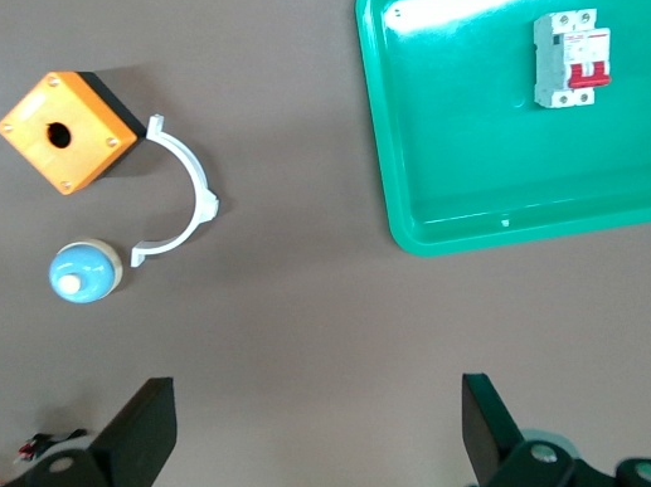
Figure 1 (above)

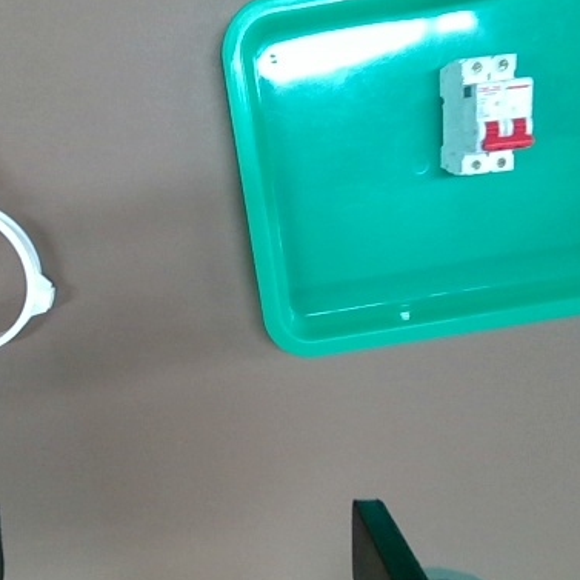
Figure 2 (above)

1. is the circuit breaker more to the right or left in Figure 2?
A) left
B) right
B)
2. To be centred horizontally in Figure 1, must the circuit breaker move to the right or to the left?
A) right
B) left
B)
